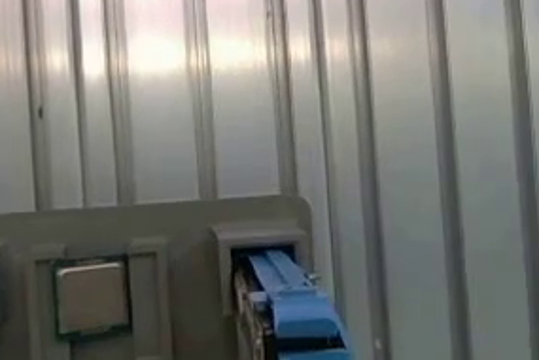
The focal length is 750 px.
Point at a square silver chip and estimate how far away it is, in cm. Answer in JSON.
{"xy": [87, 298], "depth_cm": 34.7}
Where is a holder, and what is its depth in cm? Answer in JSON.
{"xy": [188, 241], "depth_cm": 35.8}
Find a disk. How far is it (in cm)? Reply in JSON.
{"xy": [297, 359], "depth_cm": 20.8}
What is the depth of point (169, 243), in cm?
35.7
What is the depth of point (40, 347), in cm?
34.5
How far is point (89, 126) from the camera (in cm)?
36.8
